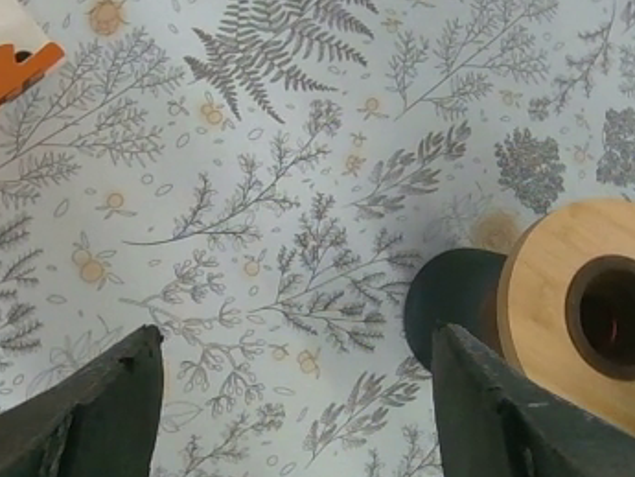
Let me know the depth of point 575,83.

Looks like 53.9 cm.

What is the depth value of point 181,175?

The depth is 42.6 cm.

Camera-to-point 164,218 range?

42.1 cm from the camera.

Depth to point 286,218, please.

Approximately 44.8 cm.

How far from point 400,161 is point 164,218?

roughly 16.1 cm

